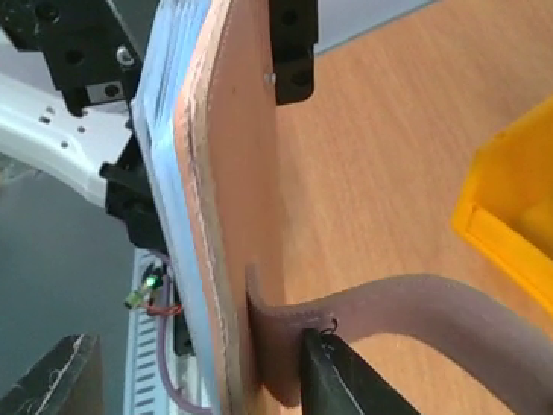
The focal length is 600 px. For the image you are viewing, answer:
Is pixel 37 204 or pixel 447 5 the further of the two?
pixel 37 204

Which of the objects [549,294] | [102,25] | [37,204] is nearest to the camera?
[102,25]

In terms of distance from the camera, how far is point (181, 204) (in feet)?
0.26

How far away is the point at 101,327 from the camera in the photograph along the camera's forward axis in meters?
0.57

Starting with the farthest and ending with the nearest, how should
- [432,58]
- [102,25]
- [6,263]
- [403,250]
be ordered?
[6,263] > [432,58] > [403,250] > [102,25]

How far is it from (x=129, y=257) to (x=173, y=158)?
1.819 feet

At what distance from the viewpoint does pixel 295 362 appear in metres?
0.10

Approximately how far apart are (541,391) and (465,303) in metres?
0.02

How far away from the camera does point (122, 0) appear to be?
0.17 meters

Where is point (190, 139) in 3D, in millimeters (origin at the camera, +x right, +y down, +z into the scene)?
(-11, -9, 76)

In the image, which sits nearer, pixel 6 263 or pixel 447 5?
pixel 447 5

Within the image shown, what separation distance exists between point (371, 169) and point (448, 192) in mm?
75

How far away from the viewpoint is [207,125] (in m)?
0.08

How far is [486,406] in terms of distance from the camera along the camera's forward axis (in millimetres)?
397

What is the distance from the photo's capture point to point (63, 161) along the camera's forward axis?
1.452 feet

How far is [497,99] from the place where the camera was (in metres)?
0.54

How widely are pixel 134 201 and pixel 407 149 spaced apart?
25.0cm

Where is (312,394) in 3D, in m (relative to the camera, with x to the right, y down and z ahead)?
(0.005, 0.028, 0.093)

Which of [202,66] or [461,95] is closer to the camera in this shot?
[202,66]

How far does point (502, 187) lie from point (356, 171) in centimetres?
15.1

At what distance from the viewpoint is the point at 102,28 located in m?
0.19

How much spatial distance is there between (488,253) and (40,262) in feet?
1.57

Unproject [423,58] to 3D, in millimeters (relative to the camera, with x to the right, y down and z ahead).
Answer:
(146, -150, 610)
